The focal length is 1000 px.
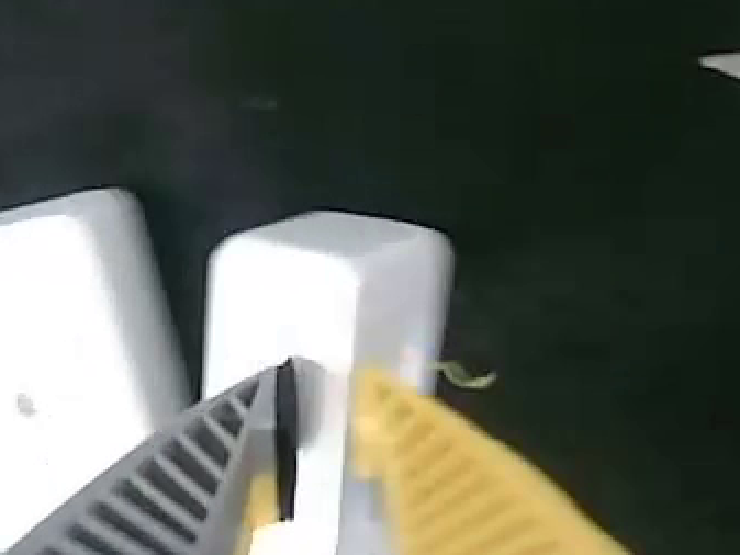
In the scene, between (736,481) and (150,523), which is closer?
(150,523)

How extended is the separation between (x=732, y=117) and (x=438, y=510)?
5.6cm

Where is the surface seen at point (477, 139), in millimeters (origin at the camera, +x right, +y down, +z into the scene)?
(13, -16, 117)

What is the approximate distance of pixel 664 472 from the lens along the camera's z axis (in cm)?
13.5

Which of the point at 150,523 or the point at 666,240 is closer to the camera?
the point at 150,523

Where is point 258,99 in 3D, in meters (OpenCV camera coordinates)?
(-0.013, -0.021, 0.116)

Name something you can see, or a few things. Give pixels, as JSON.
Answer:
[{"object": "white outlet socket", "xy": [330, 286]}]

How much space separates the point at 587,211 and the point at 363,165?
1.08 inches

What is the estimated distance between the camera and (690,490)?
5.33 inches

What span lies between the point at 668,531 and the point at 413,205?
0.06 metres

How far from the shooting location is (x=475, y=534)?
10.0 centimetres

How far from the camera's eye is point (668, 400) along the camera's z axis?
13.0 centimetres

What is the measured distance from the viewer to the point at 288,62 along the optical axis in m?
0.12

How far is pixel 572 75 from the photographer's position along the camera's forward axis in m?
0.11

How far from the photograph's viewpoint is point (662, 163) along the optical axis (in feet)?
0.39

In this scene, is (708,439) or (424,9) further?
(708,439)

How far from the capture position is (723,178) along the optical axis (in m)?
0.12
